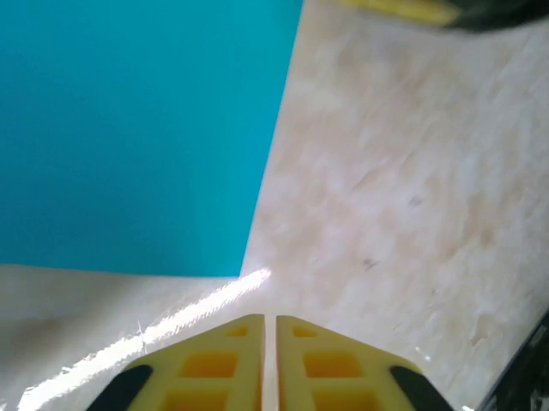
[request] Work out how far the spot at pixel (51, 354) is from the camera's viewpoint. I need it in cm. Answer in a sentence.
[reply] Along the camera's viewing axis, the spot at pixel (51, 354) is 9.8 cm out.
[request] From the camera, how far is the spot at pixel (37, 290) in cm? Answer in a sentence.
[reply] From where the picture was taken, the spot at pixel (37, 290) is about 9.4 cm away.
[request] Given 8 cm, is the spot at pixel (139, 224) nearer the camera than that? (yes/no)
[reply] no
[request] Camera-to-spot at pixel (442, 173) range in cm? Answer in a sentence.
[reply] From where the picture was taken, the spot at pixel (442, 173) is about 22.0 cm away.
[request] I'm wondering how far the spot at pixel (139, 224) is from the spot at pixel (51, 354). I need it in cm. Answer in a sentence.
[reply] The distance separating the spot at pixel (51, 354) and the spot at pixel (139, 224) is roughly 4.5 cm.
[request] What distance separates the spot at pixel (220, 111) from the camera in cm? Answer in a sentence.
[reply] The depth of the spot at pixel (220, 111) is 12.2 cm.
